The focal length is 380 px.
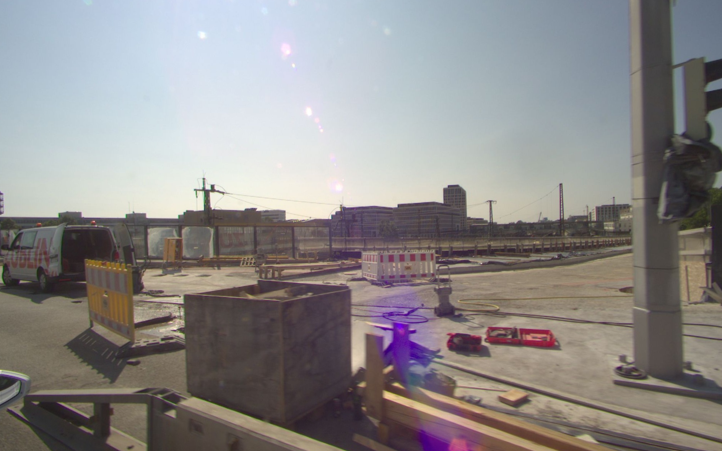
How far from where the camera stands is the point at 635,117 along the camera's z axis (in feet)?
13.6

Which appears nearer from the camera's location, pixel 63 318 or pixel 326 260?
pixel 63 318

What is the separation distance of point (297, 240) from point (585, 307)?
15246 mm

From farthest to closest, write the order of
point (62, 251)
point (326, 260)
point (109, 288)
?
point (326, 260), point (62, 251), point (109, 288)

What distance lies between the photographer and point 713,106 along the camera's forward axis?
143 inches

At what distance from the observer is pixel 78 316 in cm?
725

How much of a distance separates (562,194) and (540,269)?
6197cm

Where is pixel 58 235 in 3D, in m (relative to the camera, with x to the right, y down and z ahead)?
(-8.64, 0.27, 10.79)

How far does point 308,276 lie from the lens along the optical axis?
1617cm

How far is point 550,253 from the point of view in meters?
26.9

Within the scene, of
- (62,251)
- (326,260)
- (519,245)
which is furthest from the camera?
(519,245)

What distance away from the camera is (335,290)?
38.6 feet

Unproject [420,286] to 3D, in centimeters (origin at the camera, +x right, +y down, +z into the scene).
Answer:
(196, 194, 1240)

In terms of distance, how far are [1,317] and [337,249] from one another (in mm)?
15406

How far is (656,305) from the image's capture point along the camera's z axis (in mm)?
3926

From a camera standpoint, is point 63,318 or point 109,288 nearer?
point 109,288

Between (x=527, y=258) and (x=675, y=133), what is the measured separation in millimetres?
20314

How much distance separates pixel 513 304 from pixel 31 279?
1472 centimetres

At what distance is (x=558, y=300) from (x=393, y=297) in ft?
12.4

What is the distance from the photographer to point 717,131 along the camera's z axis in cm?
371

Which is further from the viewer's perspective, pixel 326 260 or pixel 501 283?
pixel 326 260

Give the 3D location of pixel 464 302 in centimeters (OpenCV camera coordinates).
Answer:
(237, 168, 852)

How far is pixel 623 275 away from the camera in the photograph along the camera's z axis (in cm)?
1520
